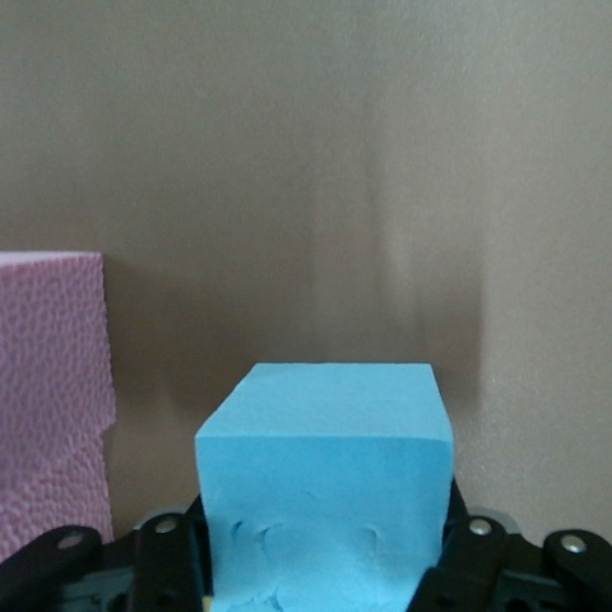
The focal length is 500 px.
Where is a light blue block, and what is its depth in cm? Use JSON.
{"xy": [325, 459], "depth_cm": 11.1}
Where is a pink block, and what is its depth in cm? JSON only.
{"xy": [33, 356], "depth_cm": 13.0}
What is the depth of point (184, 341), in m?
0.167
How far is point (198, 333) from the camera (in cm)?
16.7
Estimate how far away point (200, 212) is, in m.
0.159
